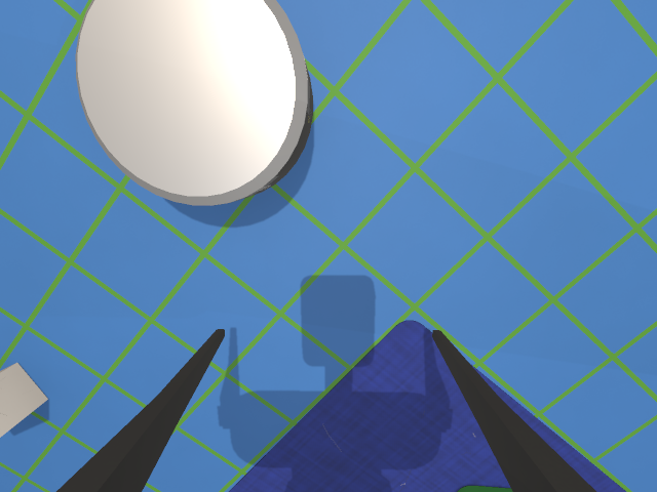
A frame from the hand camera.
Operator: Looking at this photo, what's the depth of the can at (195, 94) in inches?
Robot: 4.2 in
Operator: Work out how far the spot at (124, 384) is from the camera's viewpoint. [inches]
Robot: 7.1 in
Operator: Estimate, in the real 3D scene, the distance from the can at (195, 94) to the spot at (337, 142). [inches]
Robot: 2.5 in
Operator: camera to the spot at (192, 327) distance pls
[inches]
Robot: 6.7 in
